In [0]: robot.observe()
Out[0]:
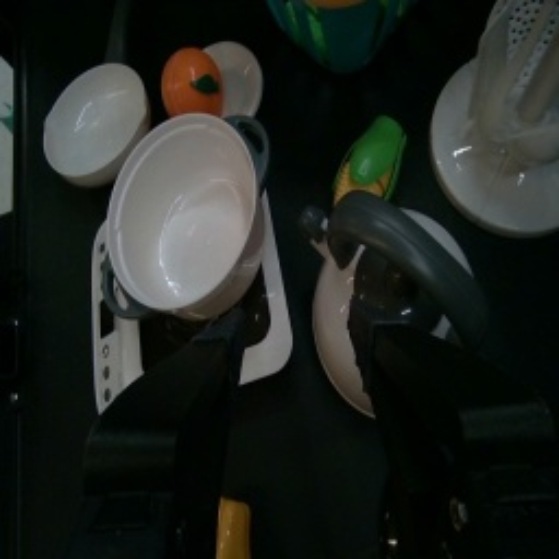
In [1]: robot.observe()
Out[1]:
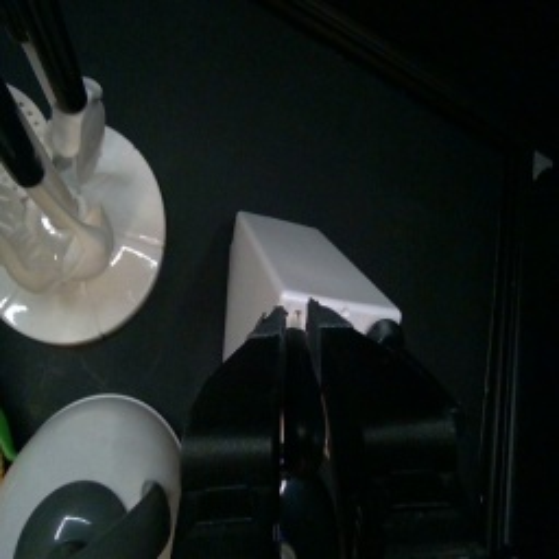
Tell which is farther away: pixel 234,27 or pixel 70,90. I'd go with pixel 234,27.
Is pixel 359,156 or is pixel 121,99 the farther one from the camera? Pixel 359,156 is the more distant one.
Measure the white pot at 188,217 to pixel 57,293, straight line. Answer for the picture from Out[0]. Approximately 18.2 cm.
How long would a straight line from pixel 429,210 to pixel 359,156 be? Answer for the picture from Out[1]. I get 8.7 cm.
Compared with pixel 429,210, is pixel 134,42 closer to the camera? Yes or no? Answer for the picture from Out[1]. Yes
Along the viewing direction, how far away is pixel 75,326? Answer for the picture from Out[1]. 25.3 cm from the camera.
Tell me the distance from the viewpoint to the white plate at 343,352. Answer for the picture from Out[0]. It's 24.6 cm away.
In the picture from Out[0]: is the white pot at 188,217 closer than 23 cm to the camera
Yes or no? No
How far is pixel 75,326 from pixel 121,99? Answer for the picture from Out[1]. I get 15.2 cm.
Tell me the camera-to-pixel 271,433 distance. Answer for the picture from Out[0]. About 28.4 cm.
